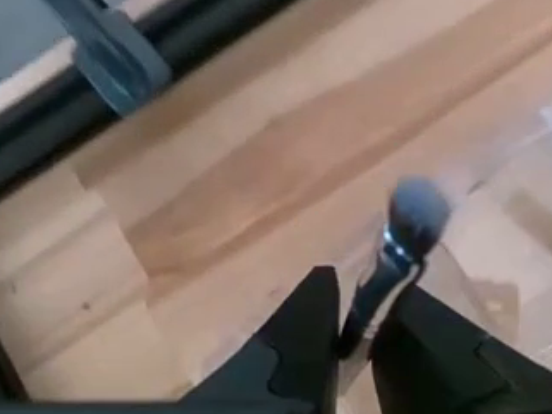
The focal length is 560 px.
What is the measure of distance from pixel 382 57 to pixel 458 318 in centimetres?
14.1

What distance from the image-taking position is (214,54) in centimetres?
20.9

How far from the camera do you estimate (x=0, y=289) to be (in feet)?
0.700

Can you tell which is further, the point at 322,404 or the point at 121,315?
the point at 121,315

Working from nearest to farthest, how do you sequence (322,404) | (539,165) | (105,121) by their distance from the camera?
(322,404)
(539,165)
(105,121)

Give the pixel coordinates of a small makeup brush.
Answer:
[391, 256]

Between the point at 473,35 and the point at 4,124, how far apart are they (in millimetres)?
171

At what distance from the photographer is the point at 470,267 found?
0.618 ft

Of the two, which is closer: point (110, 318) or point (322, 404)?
point (322, 404)

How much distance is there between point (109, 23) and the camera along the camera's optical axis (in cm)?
18.6

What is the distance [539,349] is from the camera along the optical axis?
0.183 meters

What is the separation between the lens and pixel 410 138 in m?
0.196

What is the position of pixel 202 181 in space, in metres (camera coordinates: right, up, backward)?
(-0.027, 0.009, -0.206)

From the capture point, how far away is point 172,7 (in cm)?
19.6

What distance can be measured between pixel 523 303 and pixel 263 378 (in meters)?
0.148

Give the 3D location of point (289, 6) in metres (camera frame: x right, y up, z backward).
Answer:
(0.005, 0.075, -0.207)

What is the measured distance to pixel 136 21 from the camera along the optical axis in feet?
0.644
